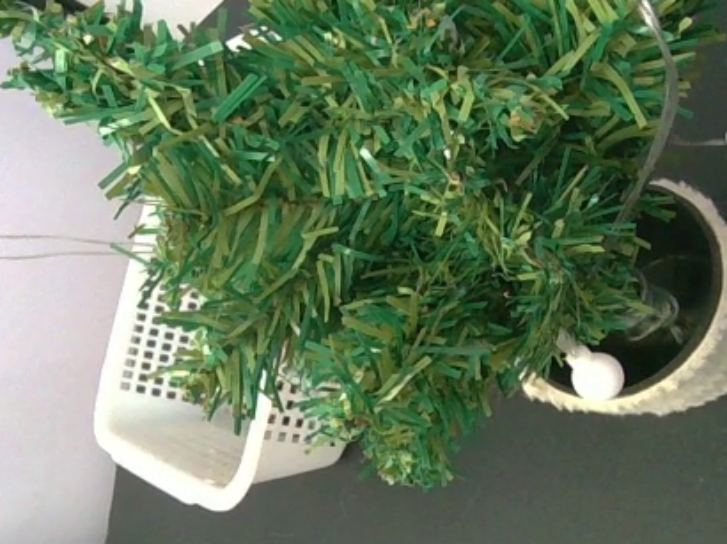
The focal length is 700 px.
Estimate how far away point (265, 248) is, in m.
0.188
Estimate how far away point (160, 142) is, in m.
0.168
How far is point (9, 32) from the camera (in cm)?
16.5
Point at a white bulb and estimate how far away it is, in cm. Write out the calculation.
Pixel: (598, 374)
Opposite edges: (571, 376), (623, 376)
Size in pixels = 623 − 571 = 52 px
Real size ≈ 1.5 cm
Depth = focal length × real size / size in pixels = 700 × 1.5 / 52 = 20.2 cm
